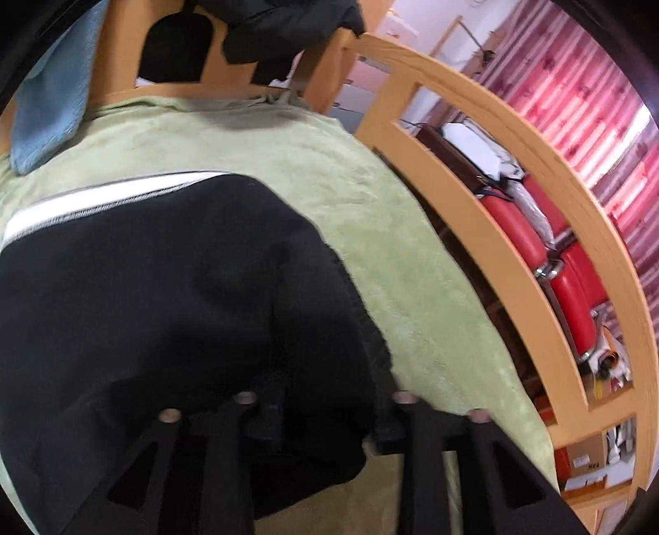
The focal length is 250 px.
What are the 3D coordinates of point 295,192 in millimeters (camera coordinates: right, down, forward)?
(-42, -122, 318)

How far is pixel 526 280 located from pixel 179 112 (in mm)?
657

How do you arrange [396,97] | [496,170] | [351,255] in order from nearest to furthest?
[351,255] < [396,97] < [496,170]

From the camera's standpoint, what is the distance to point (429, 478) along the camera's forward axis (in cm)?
4.3

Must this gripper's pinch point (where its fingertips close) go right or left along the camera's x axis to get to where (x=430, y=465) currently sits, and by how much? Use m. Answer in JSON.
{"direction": "right", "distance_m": 0.026}

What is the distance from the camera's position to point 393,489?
0.168m

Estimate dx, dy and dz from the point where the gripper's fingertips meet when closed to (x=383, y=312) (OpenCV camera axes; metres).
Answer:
(0.061, -0.004, 0.133)

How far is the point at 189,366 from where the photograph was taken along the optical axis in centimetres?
12.6

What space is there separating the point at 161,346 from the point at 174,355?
0.011 metres

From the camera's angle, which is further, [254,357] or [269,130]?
[269,130]

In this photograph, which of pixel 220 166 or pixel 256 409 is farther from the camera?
pixel 220 166

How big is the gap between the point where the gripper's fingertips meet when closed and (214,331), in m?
0.067

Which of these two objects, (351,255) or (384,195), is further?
(384,195)

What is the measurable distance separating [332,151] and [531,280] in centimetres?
37.4

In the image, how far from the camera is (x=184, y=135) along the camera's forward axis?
1.031 ft

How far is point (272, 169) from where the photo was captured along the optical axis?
1.082 feet

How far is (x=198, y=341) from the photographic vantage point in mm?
133

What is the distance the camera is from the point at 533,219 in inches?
31.45

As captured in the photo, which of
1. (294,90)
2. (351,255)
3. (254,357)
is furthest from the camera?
(294,90)

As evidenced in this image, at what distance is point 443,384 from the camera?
24.2 centimetres

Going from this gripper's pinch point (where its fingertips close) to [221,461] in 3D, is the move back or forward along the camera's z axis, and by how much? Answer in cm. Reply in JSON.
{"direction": "back", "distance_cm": 8.2}

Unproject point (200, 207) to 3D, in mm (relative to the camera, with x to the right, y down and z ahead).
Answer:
(-97, -59, 172)

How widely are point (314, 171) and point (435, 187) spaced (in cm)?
19.4

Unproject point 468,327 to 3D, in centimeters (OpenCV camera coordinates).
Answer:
(18.8, 5.8, 29.4)

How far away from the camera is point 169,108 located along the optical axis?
33.1cm

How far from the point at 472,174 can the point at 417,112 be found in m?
1.051

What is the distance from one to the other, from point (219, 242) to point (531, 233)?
112.8cm
